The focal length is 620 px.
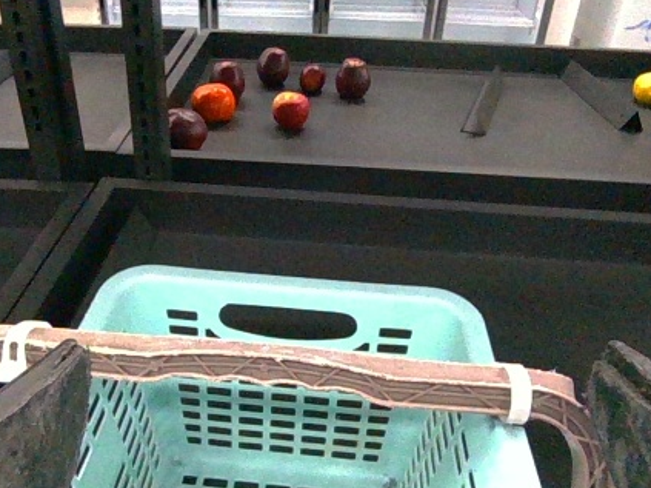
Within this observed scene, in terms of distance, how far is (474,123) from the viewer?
127.6 centimetres

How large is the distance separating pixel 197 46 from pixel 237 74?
0.573 feet

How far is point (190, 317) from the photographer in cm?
49.2

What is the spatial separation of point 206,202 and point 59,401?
772 millimetres

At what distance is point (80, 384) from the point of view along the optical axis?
0.094 m

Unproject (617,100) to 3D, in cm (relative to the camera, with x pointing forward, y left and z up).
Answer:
(133.6, -61.8, 30.4)

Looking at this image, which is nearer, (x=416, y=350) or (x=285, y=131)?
(x=416, y=350)

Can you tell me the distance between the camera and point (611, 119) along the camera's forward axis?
133.5 cm

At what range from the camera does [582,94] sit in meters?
1.457

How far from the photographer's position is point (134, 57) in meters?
0.764

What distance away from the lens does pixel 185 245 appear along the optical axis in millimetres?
843

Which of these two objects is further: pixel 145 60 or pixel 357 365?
pixel 145 60

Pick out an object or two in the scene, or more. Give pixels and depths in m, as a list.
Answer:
- basket [297, 290]: 0.474 m
- lemon [648, 88]: 1.399 m

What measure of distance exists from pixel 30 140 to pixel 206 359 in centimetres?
71.1

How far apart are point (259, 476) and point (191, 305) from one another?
0.176 m

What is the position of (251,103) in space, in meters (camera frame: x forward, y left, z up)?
(1.336, 0.163, 0.308)

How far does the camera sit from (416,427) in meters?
0.522

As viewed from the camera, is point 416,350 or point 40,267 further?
point 40,267
